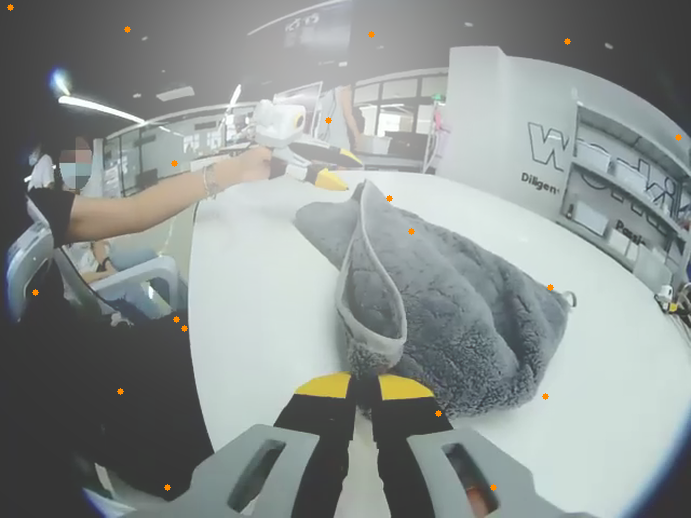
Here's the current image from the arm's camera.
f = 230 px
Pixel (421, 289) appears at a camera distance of 17.1 centimetres.
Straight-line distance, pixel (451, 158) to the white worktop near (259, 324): 296.1 centimetres.
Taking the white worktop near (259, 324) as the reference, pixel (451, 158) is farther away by 226.8 centimetres.
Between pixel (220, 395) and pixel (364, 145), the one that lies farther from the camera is pixel (364, 145).
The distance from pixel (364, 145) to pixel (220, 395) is 265.5 centimetres.
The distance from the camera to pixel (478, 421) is 10.4 centimetres.
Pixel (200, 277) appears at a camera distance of 20.7 centimetres.
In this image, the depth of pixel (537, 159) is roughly 171.1 centimetres.
